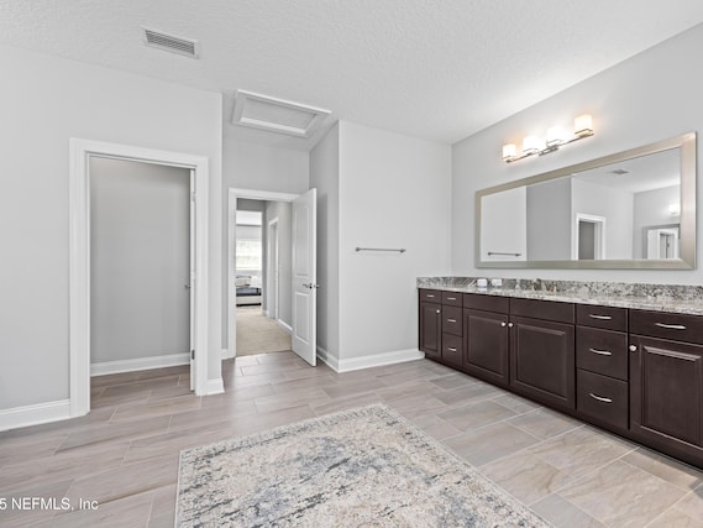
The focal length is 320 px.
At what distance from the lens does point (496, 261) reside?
142 inches

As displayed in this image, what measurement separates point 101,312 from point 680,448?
4.82m

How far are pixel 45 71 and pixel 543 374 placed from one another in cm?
447

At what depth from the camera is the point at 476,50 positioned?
239cm

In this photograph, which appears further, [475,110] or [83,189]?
[475,110]

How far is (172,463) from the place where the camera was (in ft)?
6.22

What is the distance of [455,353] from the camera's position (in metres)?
3.42

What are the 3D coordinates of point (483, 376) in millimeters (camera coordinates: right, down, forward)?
(1281, 1087, 3098)

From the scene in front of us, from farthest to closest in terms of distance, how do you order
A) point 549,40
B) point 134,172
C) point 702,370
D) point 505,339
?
1. point 134,172
2. point 505,339
3. point 549,40
4. point 702,370

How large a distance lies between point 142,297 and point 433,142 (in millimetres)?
3915

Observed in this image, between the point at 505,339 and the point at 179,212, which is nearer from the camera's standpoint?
the point at 505,339

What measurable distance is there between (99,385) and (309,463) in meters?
2.52

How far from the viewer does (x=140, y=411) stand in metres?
2.59

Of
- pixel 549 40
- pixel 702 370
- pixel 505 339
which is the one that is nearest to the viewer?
pixel 702 370

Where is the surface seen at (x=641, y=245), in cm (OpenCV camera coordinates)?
(222, -14, 242)

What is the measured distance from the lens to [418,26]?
7.13 feet

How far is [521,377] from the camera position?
2.71 meters

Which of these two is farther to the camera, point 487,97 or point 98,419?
point 487,97

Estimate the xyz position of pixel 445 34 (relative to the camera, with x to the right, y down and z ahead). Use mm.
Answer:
(656, -1598, 2235)

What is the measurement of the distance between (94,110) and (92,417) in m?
2.38

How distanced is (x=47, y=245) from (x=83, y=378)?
1048 millimetres

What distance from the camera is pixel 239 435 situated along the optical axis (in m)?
2.18

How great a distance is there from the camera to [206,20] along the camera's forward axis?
2.12 meters
